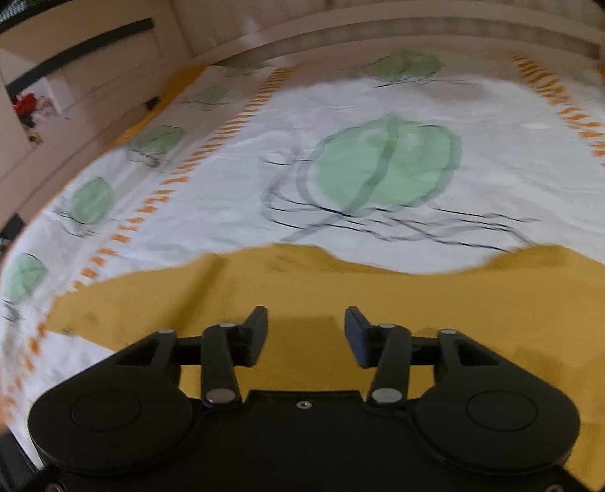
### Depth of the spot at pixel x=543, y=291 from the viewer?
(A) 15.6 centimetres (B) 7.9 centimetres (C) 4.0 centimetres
(A)

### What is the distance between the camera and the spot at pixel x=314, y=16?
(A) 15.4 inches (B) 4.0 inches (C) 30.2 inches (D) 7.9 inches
(C)

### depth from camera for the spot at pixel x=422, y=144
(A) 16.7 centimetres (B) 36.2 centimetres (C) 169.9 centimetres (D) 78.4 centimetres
(B)

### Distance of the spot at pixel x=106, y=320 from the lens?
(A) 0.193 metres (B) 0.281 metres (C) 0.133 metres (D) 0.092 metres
(B)

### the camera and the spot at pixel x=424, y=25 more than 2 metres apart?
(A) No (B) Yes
(A)

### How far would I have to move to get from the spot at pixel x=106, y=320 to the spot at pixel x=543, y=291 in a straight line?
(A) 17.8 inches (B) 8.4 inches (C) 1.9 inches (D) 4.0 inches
(A)

